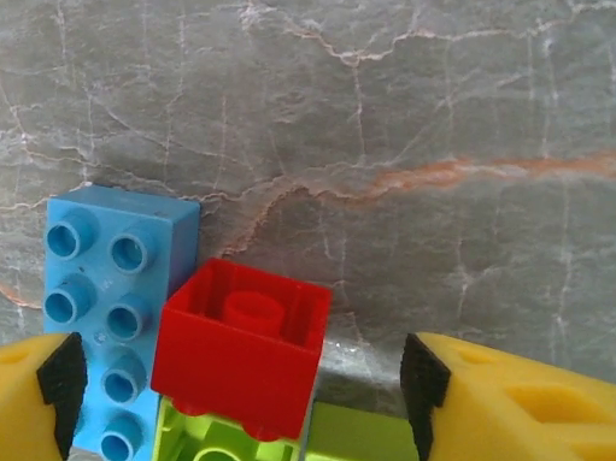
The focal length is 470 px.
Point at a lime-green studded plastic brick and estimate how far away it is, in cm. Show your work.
Pixel: (192, 443)
Edge pixels: (156, 433), (298, 453)
Span in the image = sqrt((298 - 156)^2 + (453 - 433)^2) = 143 px
Real span ≈ 3.2 cm
Depth = focal length * real span / span in the image = 470 * 3.2 / 143 = 10.5 cm
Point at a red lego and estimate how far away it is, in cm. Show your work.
Pixel: (242, 326)
Edge pixels: (160, 328), (316, 370)
Span in the image = sqrt((316 - 160)^2 + (370 - 328)^2) = 162 px
Real span ≈ 3.1 cm
Depth = focal length * real span / span in the image = 470 * 3.1 / 162 = 9.0 cm
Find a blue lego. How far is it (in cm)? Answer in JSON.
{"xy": [122, 247], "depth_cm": 10.5}
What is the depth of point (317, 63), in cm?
10.8
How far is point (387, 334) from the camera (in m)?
0.113
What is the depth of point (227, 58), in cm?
11.3
